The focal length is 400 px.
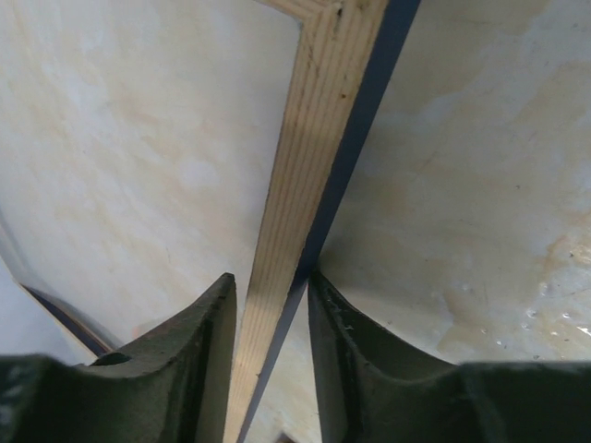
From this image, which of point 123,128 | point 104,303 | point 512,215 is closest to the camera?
point 512,215

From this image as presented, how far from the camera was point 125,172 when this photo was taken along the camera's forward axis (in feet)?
0.622

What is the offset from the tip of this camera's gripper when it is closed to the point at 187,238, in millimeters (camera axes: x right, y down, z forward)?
(-43, -13, 41)

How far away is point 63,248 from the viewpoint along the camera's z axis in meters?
0.329

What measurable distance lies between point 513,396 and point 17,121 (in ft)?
0.929

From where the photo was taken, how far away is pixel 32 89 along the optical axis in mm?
198

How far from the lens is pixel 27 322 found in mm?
572

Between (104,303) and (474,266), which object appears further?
(104,303)

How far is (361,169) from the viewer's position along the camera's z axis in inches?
4.32

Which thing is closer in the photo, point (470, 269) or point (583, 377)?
point (583, 377)

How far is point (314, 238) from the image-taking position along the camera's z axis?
0.125 meters

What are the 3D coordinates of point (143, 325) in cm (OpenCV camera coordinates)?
(-12.2, 8.3, 31.5)

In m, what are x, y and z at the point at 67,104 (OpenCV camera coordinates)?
(-0.108, -0.055, 0.185)

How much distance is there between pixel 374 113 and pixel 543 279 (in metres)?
0.057

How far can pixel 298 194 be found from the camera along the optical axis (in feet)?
0.368

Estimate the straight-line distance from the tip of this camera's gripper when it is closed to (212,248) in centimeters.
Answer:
4.5

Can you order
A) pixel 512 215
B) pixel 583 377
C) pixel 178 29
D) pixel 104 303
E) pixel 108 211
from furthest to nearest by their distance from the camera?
1. pixel 104 303
2. pixel 108 211
3. pixel 178 29
4. pixel 512 215
5. pixel 583 377

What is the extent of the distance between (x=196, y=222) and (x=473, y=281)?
0.116 meters

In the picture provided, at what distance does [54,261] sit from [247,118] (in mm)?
339

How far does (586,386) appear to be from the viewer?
0.033 metres

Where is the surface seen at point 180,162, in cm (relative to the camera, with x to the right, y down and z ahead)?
(-4.6, -2.3, 15.8)

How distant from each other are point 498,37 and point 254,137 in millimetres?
72

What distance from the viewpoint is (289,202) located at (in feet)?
0.381

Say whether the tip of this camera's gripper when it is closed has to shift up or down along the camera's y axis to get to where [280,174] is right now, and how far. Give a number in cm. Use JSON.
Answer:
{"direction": "up", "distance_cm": 3.5}

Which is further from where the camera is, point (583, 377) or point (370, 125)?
point (370, 125)

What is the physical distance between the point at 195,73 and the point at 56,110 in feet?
0.367

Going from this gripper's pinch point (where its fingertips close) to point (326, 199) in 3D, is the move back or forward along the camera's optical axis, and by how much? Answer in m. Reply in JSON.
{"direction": "back", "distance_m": 0.037}
